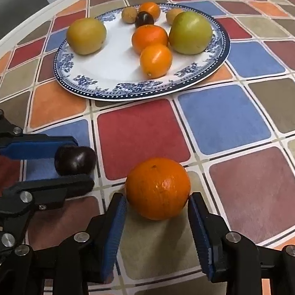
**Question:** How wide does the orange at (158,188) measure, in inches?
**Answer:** 1.5 in, roughly.

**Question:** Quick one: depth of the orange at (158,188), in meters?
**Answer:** Looks like 0.111 m.

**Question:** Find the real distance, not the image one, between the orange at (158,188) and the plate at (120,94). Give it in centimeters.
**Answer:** Just about 10.2 cm.

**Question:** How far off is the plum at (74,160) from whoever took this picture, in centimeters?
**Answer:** Around 13.0 cm.

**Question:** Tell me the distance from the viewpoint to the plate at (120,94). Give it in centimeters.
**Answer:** It's 17.9 cm away.

